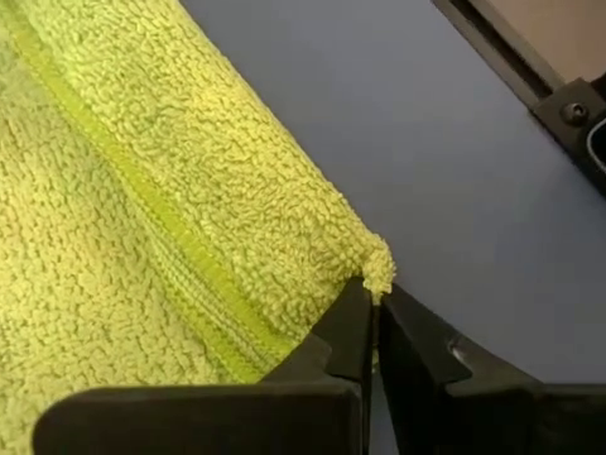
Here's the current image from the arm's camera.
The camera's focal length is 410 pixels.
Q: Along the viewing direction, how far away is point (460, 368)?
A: About 6.0 centimetres from the camera.
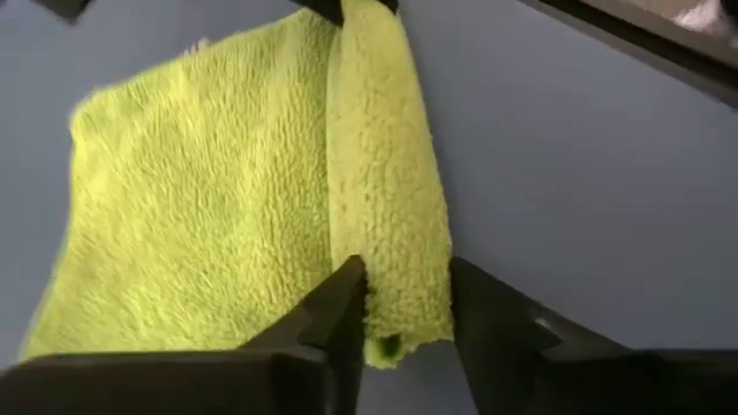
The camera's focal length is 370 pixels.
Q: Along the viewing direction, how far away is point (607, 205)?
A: About 11.2 centimetres from the camera.
